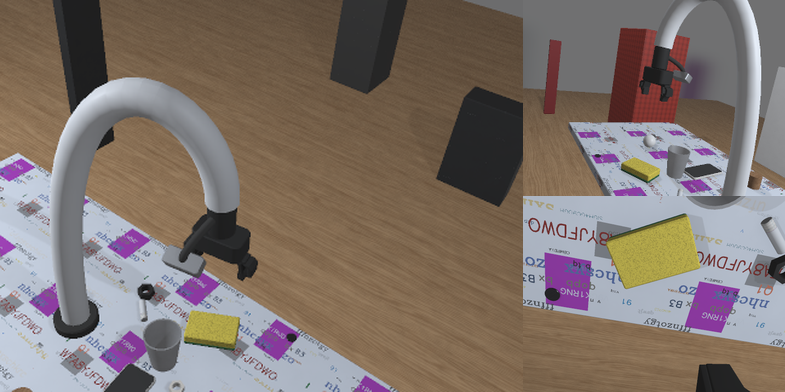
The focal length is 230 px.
farthest of the coin at pixel 552,294 and the battery at pixel 774,235 ... the coin
the spot at 615,379 or the sponge at pixel 654,252 nearer camera ... the sponge at pixel 654,252
depth excess of the spot at 639,376 over the spot at 736,199 ... 49.2 inches
the spot at 590,323 z-depth ... 49.4 inches
the spot at 753,298 or the spot at 707,340 farther away ... the spot at 707,340
depth of the spot at 722,231 ... 11.7 inches
